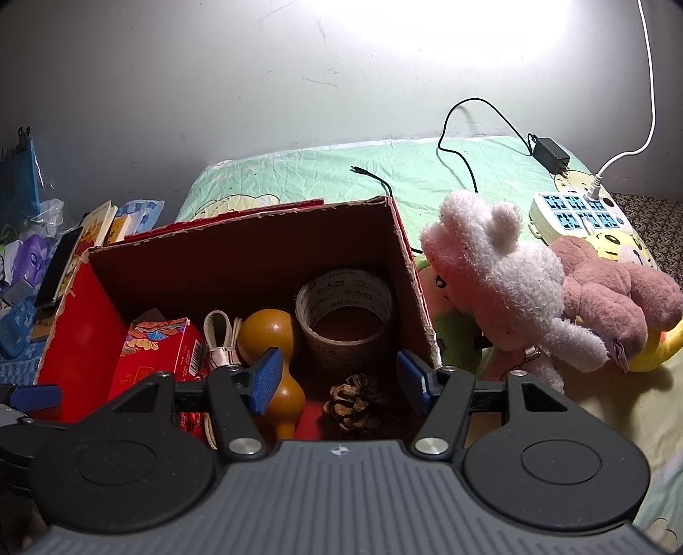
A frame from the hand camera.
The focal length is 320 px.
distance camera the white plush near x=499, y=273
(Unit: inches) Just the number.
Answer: 7.6
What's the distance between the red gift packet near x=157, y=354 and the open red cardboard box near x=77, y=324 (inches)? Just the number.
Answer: 3.5
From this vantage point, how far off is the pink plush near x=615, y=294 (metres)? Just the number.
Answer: 0.174
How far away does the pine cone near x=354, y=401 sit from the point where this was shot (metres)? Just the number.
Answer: 0.232
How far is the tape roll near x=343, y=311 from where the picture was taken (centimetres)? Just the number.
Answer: 33.0
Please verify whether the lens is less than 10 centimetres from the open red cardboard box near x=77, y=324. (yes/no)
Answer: no
